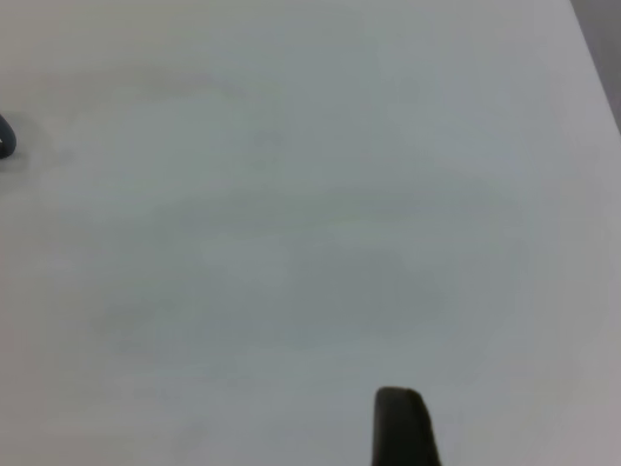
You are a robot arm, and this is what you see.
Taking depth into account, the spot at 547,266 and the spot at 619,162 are 5 inches apart.
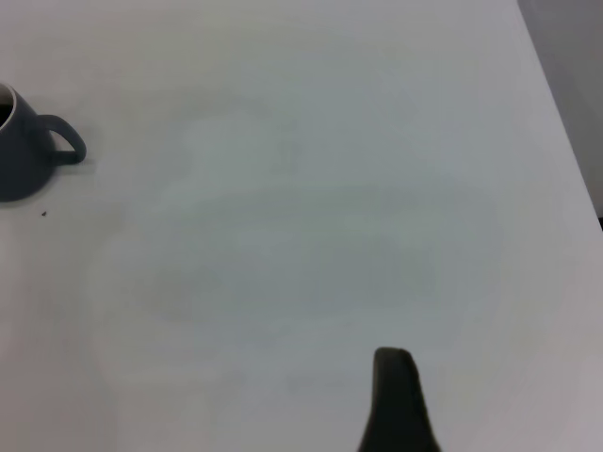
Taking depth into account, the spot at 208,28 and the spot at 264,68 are 4 inches apart.
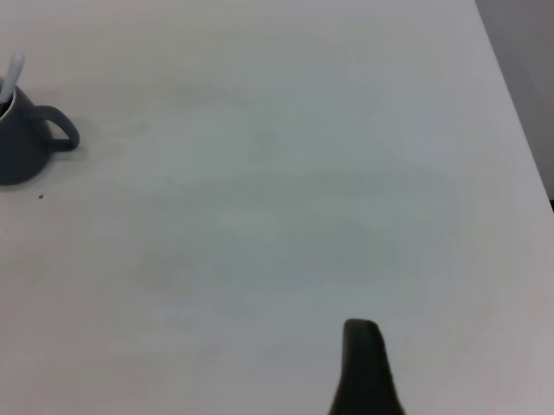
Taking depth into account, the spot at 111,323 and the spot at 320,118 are 13 inches apart.
